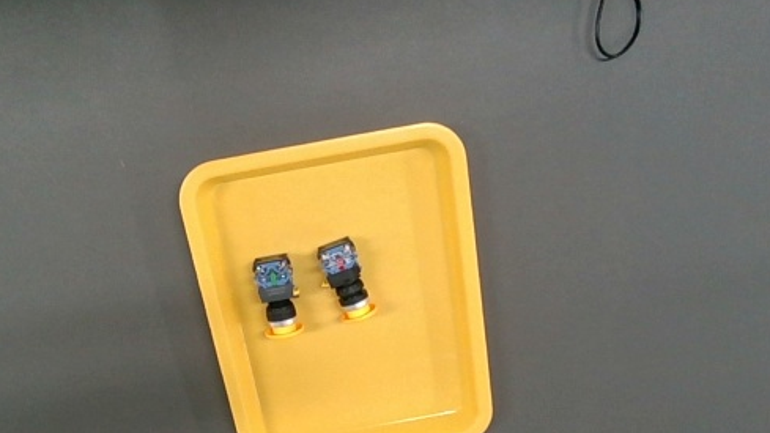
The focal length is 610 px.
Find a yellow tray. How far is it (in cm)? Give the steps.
Location: (389, 384)
Opposite edges: (210, 325), (478, 277)
Size in the image = √((478 − 210)² + (325 − 277)²) = 272 px
True size ≈ 26.5 cm
Distance from the camera = focal length × true size / size in the image = 610 × 26.5 / 272 = 59.4 cm
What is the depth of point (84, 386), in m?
0.640
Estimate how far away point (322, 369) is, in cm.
64.2
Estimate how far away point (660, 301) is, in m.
0.634
